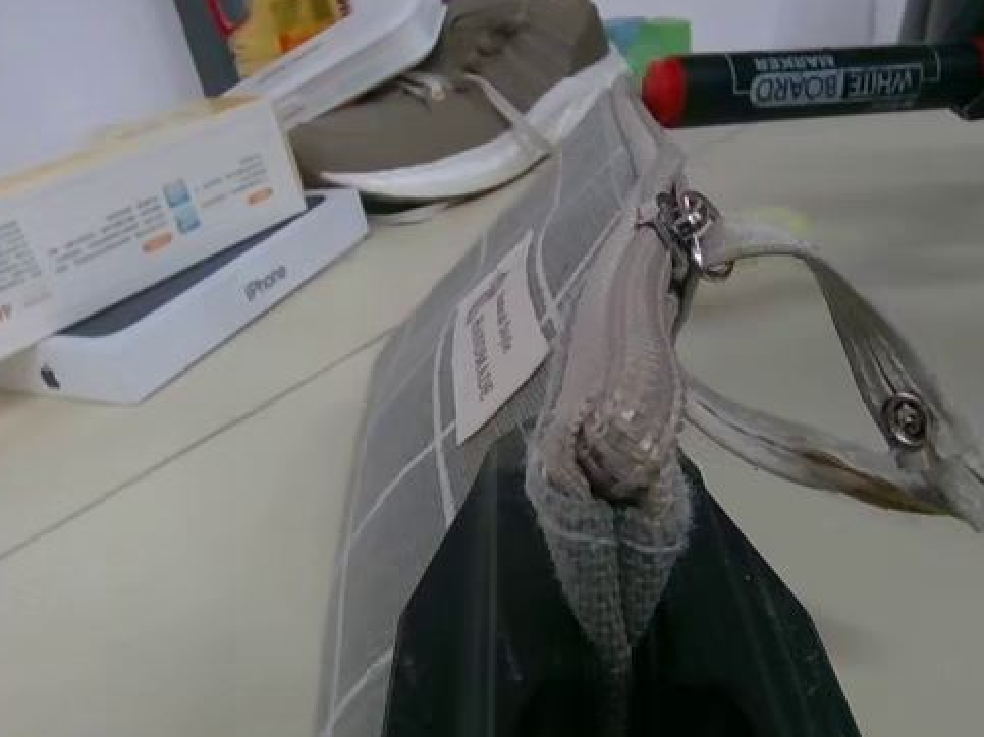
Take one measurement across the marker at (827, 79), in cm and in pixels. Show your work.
Actual size: about 1.7 cm
Edges: (825, 49), (830, 114)
Size in the image = sqrt((830 - 825)^2 + (114 - 49)^2) = 65 px
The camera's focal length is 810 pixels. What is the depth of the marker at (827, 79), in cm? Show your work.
Distance = focal length * actual size / size in the image = 810 * 1.7 / 65 = 21.2 cm
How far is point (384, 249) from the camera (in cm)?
43.1
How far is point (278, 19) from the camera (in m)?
0.577
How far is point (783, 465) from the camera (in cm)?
10.8
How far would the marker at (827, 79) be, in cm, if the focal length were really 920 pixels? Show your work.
Distance = focal length * actual size / size in the image = 920 * 1.7 / 65 = 24.1 cm
